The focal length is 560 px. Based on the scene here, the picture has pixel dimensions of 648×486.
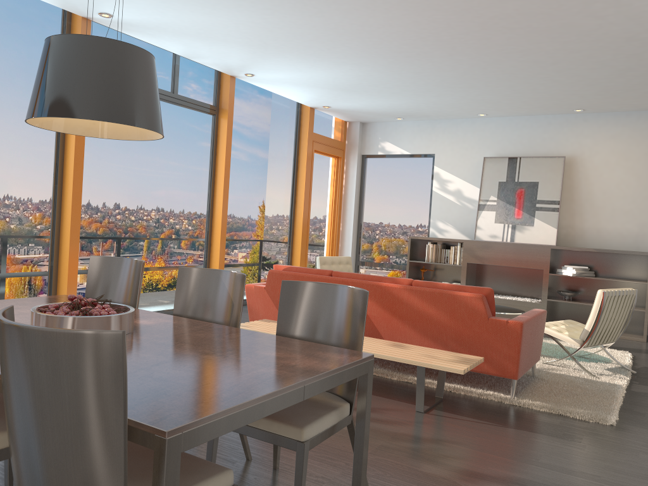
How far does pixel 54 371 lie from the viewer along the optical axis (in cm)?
132

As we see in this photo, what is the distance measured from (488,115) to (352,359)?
24.4 feet

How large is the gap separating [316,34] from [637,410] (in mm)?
4363

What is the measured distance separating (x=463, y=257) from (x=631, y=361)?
2943 millimetres

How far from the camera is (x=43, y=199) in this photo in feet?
18.1

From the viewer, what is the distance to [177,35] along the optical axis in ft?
19.4

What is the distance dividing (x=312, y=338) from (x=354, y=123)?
7881 millimetres

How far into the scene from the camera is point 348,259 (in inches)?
311

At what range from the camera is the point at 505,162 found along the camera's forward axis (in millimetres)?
8747

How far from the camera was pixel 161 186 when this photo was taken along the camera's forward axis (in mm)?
6787

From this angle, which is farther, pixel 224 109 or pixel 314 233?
pixel 314 233

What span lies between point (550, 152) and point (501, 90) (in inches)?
71.1

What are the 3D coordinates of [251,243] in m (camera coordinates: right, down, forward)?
(-1.08, 0.09, 8.35)

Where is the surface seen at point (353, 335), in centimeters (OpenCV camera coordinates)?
(14, 45, 258)

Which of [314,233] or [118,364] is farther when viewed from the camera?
[314,233]

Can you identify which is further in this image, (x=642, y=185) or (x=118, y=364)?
(x=642, y=185)

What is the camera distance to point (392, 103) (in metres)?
8.46

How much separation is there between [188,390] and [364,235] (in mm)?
8604

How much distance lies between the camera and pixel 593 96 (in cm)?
731

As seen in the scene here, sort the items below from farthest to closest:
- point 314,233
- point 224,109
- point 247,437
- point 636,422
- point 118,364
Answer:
point 314,233, point 224,109, point 636,422, point 247,437, point 118,364

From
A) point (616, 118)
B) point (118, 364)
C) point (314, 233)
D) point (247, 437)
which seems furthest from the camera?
point (314, 233)

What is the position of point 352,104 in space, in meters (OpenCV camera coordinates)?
(0.44, -2.07, 8.72)

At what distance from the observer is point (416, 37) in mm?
5498
